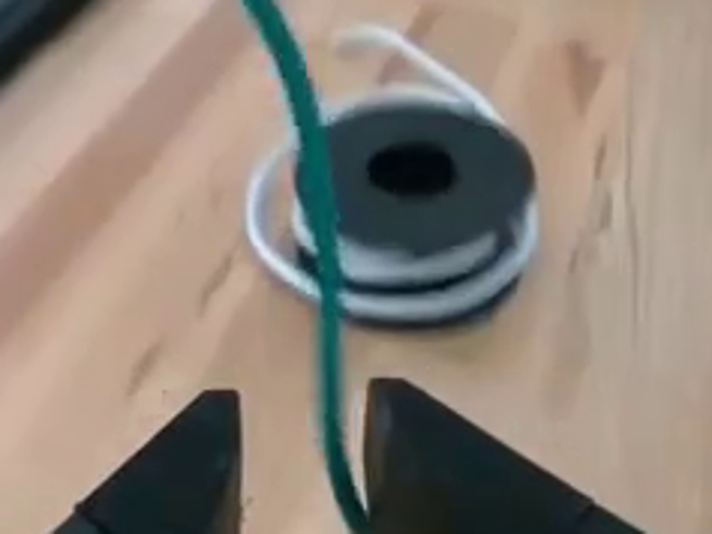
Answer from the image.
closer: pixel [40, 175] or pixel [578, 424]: Pixel [578, 424]
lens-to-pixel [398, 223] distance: 26.6 cm
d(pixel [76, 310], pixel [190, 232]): 4.7 cm
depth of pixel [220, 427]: 9.1 cm
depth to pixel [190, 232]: 31.0 cm
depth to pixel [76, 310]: 28.4 cm
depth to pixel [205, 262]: 30.1 cm
